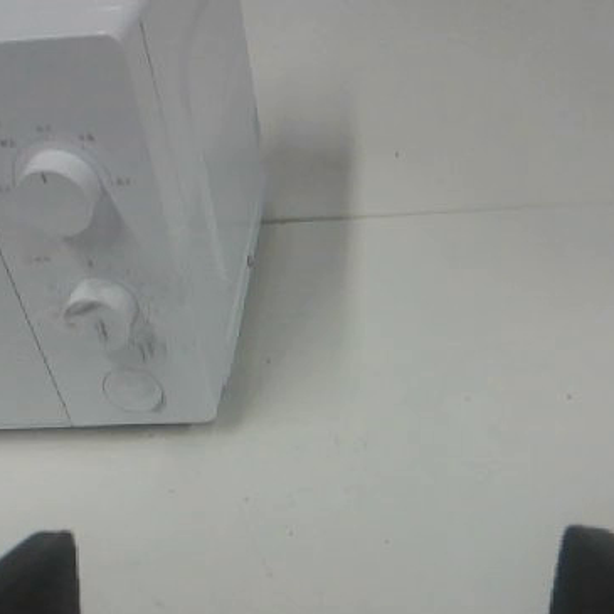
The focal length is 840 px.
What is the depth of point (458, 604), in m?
0.425
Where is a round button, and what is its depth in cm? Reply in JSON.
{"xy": [132, 391], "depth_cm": 50.2}
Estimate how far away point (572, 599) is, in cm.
11.2
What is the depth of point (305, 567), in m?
0.451
